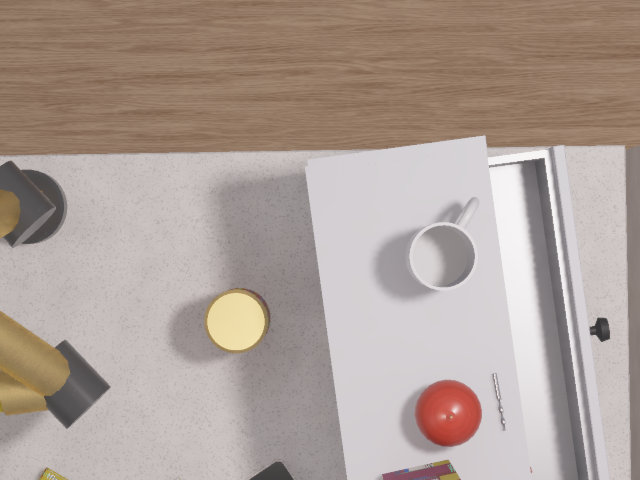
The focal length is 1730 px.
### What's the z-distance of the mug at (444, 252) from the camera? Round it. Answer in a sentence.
The mug at (444, 252) lies at roughly 1.8 meters from the camera.

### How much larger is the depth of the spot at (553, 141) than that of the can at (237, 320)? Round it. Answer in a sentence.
With the can at (237, 320) set to zero depth, the spot at (553, 141) sits at 1.0 meters.

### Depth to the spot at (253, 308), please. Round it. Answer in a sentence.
The camera is separated from the spot at (253, 308) by 2.0 meters.

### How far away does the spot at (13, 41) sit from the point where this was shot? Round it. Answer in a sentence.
Along the camera's viewing axis, the spot at (13, 41) is 3.0 meters out.

